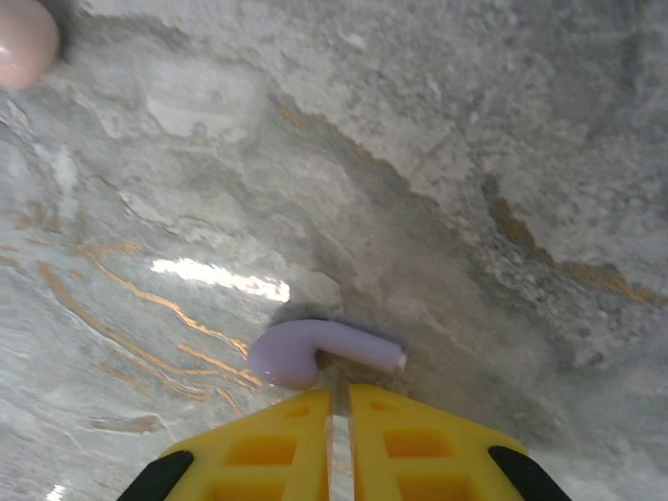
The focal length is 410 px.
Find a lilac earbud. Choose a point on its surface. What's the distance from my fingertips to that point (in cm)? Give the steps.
Where the fingertips would meet: at (340, 405), depth ≈ 9.3 cm
Lilac earbud: at (303, 353), depth ≈ 8.8 cm
Forward = object depth − fingertip depth = 8.8 − 9.3 = -0.5 cm
Right of the fingertips ≈ -0.8 cm
Down from the fingertips ≈ -1.3 cm
Distance = √(forward² + right² + down²) = √((-0.5)² + (-0.8)² + (-1.3)²) = 1.6 cm
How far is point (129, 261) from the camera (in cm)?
9.4
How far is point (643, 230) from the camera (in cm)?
6.9
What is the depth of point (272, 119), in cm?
7.6
